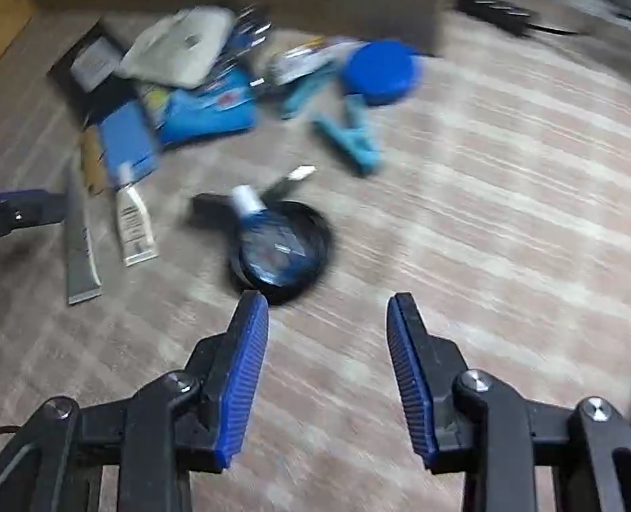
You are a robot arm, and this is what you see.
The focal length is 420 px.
The surface at (503, 20) appears at a camera distance of two hundred forty-six millimetres.
Comparing the surface at (366, 494) and the surface at (481, 395), the more distant object is the surface at (366, 494).
The nearer to the camera, of the surface at (187, 107) and the surface at (606, 318), is the surface at (606, 318).
The Euclidean distance from the surface at (502, 178) to the surface at (606, 318) measures one hundred millimetres.
The surface at (573, 248) sits one hundred ninety-six millimetres from the camera.
